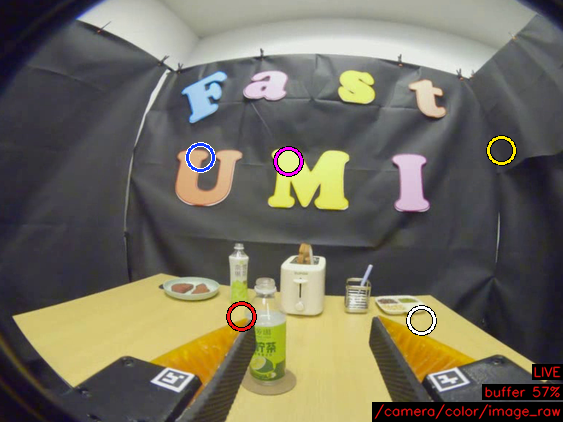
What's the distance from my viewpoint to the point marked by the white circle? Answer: 474 millimetres
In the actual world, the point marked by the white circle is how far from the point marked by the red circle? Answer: 488 millimetres
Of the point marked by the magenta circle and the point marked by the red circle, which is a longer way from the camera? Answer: The point marked by the magenta circle
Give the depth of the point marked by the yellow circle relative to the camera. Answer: 647 millimetres
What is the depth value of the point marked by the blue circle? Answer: 1035 millimetres
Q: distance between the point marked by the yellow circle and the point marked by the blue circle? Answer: 1366 millimetres
